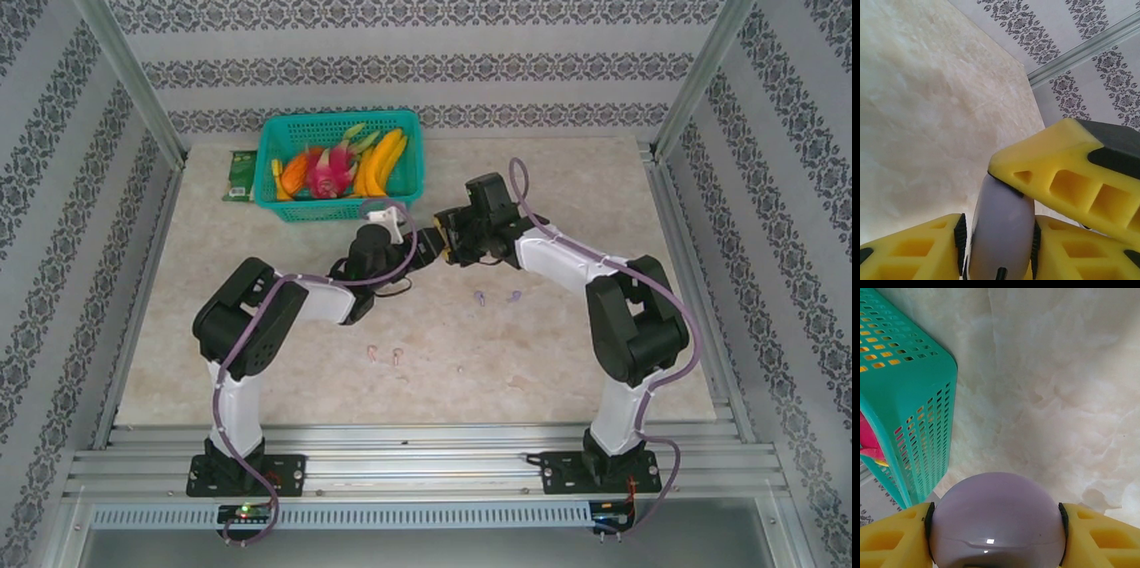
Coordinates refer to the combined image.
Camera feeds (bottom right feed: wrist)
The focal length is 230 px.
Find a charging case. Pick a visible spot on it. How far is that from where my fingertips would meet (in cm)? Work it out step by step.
Where the fingertips would meet: pixel (997, 517), depth ~ 9.3 cm
Charging case: pixel (997, 512), depth ~ 7.2 cm
Forward = object depth - fingertip depth = 7.2 - 9.3 = -2.1 cm
Right of the fingertips ~ 0.0 cm
Down from the fingertips ~ -1.0 cm
Total distance = sqrt(forward**2 + right**2 + down**2) = sqrt((-2.1)**2 + 0.0**2 + (-1.0)**2) = 2.3 cm
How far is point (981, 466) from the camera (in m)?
0.337
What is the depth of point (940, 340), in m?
0.231
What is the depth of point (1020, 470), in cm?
26.5
